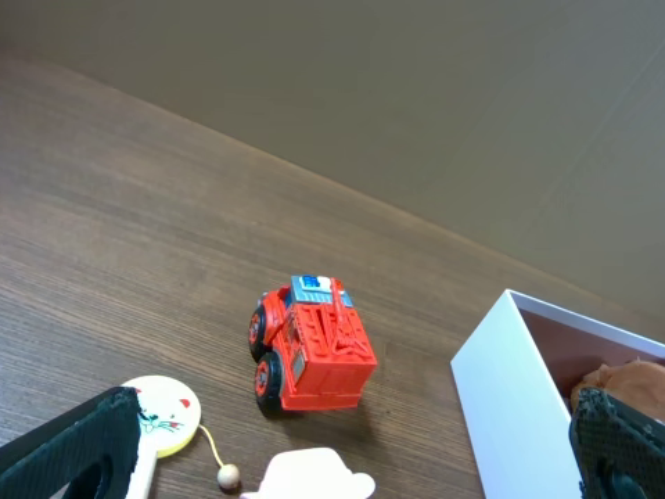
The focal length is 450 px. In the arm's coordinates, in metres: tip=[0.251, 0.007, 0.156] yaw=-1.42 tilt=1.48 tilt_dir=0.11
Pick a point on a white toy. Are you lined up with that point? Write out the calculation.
White toy: pixel (306, 473)
Spot straight below the gripper: below the image
Error right in the image ~ 0.029 m
Error up in the image ~ 0.065 m
Image right, in the arm's axes = (cos(yaw), sin(yaw)) = (cos(-1.42), sin(-1.42)) = (0.150, -0.989)
Image up, in the arm's axes = (-sin(yaw), cos(yaw)) = (0.989, 0.150)
Move = error right * image right + error up * image up = 0.029 * (0.150, -0.989) + 0.065 * (0.989, 0.150) = (0.069, -0.019) m
Goal = tip + move = (0.251, 0.007) + (0.069, -0.019) = (0.320, -0.012) m
Length of the move = sqrt(0.069**2 + (-0.019)**2) = 0.072 m
Lined up (within 0.02 m)? 0.072 >= 0.02, so no
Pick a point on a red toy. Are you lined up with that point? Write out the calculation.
Red toy: pixel (309, 344)
Spot straight below the gripper: below the image
Error right in the image ~ 0.015 m
Error up in the image ~ 0.126 m
Image right, in the arm's axes = (cos(yaw), sin(yaw)) = (cos(-1.42), sin(-1.42)) = (0.150, -0.989)
Image up, in the arm's axes = (-sin(yaw), cos(yaw)) = (0.989, 0.150)
Move = error right * image right + error up * image up = 0.015 * (0.150, -0.989) + 0.126 * (0.989, 0.150) = (0.127, 0.004) m
Goal = tip + move = (0.251, 0.007) + (0.127, 0.004) = (0.378, 0.011) m
Length of the move = sqrt(0.127**2 + 0.004**2) = 0.127 m
Lined up (within 0.02 m)? 0.127 >= 0.02, so no
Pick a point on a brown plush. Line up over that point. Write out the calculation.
Brown plush: pixel (642, 383)
Spot straight below the gripper: below the image
Error right in the image ~ 0.286 m
Error up in the image ~ 0.183 m
Image right, in the arm's axes = (cos(yaw), sin(yaw)) = (cos(-1.42), sin(-1.42)) = (0.150, -0.989)
Image up, in the arm's axes = (-sin(yaw), cos(yaw)) = (0.989, 0.150)
Move = error right * image right + error up * image up = 0.286 * (0.150, -0.989) + 0.183 * (0.989, 0.150) = (0.224, -0.255) m
Goal = tip + move = (0.251, 0.007) + (0.224, -0.255) = (0.475, -0.248) m
Length of the move = sqrt(0.224**2 + (-0.255)**2) = 0.339 m
Lined up before the move (within 0.02 m)? 0.339 >= 0.02, so no
